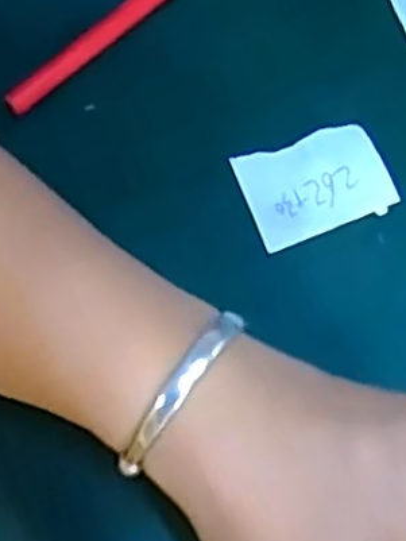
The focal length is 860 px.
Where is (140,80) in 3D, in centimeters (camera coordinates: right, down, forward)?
(-2.3, -7.3, 33.7)

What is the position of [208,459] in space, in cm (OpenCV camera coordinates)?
(0.1, 4.6, 20.7)

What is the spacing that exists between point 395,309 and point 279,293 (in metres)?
0.041

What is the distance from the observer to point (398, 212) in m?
0.310

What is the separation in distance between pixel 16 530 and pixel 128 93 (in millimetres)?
165

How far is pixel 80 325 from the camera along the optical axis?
9.07 inches

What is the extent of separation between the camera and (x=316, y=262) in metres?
0.303

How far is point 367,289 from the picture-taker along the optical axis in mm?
299

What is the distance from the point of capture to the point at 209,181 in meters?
0.319

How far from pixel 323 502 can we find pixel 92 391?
72mm

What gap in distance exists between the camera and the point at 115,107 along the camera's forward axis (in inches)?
13.11

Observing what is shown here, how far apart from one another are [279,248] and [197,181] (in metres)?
0.041

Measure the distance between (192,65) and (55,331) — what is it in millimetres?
147

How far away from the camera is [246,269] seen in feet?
0.999

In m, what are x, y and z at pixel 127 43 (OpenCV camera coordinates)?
(-0.029, -0.088, 0.342)

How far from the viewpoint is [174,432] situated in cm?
21.3

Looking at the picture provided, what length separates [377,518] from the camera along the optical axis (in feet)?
0.655
